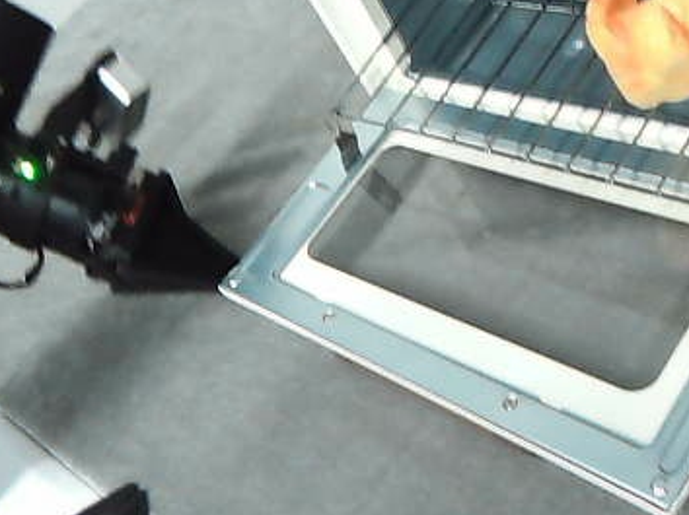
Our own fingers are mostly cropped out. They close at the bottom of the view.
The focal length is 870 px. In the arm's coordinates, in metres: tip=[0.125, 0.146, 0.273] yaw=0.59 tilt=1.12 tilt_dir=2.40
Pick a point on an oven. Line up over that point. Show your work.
Oven: at (573, 263)
Spot straight below the gripper: below the image
Error right in the image ≈ -0.032 m
Error up in the image ≈ 0.259 m
Image right, in the arm's axes = (cos(yaw), sin(yaw)) = (cos(0.59), sin(0.59)) = (0.831, 0.556)
Image up, in the arm's axes = (-sin(yaw), cos(yaw)) = (-0.556, 0.831)
Move = error right × image right + error up × image up = -0.032 × (0.831, 0.556) + 0.259 × (-0.556, 0.831) = (-0.171, 0.197) m
New position = tip + move = (0.125, 0.146) + (-0.171, 0.197) = (-0.046, 0.343) m
Length of the move = √((-0.171)² + 0.197²) = 0.261 m
Lined up already (within 0.02 m)? 0.261 ≥ 0.02, so no
